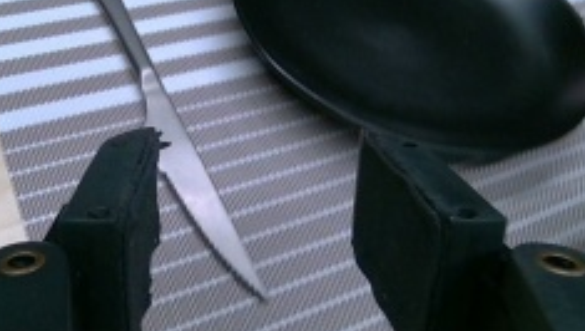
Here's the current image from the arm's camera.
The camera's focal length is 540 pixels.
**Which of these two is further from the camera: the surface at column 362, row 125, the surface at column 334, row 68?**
The surface at column 334, row 68.

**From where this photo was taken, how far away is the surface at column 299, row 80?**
Approximately 266 mm.

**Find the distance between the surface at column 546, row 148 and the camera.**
Approximately 313 mm.

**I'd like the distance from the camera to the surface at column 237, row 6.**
Approximately 281 mm.

